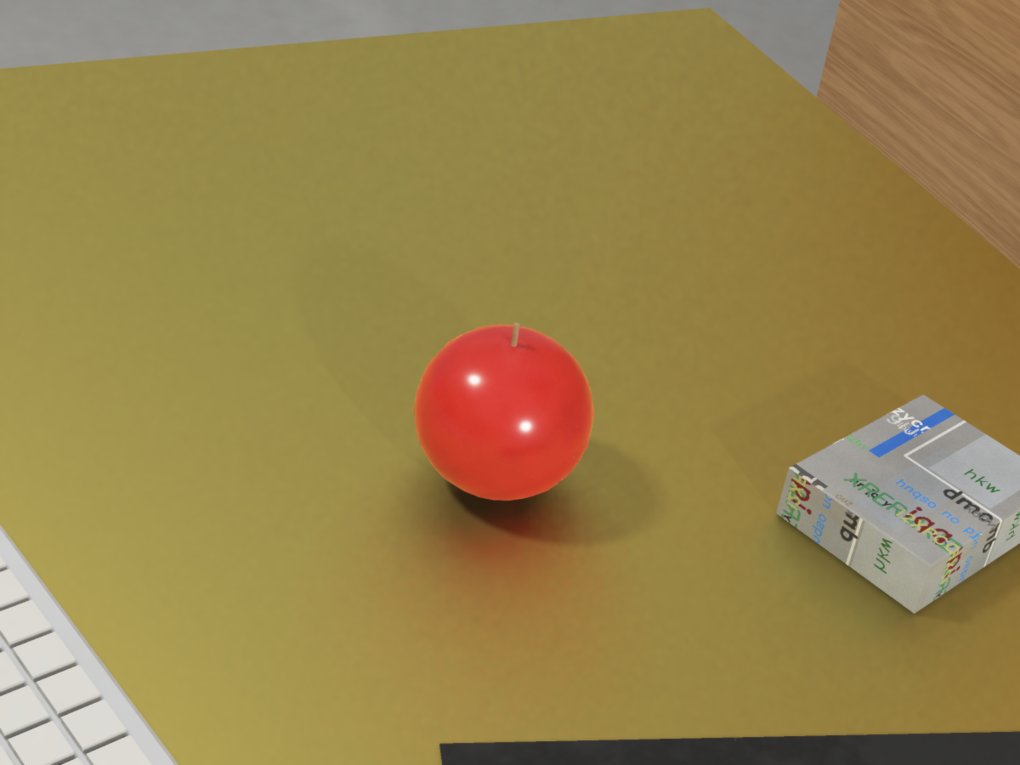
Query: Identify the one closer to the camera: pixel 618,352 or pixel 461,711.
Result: pixel 461,711
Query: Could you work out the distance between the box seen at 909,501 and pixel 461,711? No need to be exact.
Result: 9 inches
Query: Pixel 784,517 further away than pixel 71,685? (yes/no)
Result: yes
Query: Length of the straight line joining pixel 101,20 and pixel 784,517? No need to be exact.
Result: 95 inches
